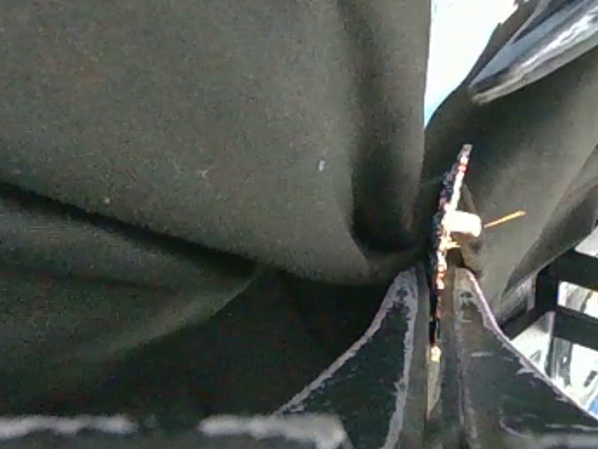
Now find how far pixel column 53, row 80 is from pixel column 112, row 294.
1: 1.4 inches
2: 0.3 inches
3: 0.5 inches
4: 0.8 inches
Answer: 1
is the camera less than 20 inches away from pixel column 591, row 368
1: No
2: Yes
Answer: 2
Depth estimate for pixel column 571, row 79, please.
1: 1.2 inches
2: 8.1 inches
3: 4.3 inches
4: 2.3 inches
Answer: 2
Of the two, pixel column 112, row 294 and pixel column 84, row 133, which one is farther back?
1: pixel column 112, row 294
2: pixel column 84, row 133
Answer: 1
